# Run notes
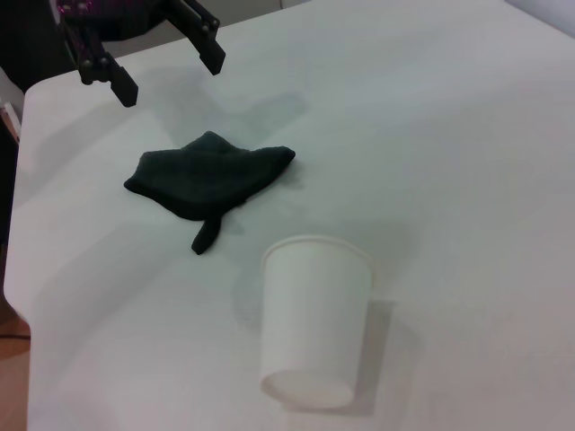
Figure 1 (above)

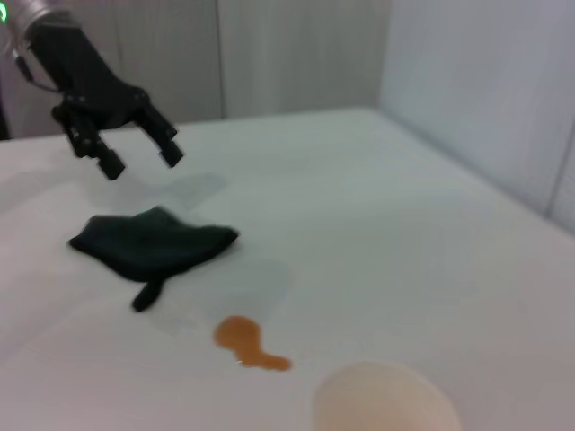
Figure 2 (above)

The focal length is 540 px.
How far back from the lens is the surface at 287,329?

roughly 0.442 m

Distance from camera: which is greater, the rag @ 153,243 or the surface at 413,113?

the surface at 413,113

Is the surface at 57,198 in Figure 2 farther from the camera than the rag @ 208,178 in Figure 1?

yes

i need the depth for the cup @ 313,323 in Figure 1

roughly 0.303 m

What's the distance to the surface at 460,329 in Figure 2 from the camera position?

roughly 0.446 m

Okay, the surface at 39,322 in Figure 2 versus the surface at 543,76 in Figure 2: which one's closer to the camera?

the surface at 39,322 in Figure 2

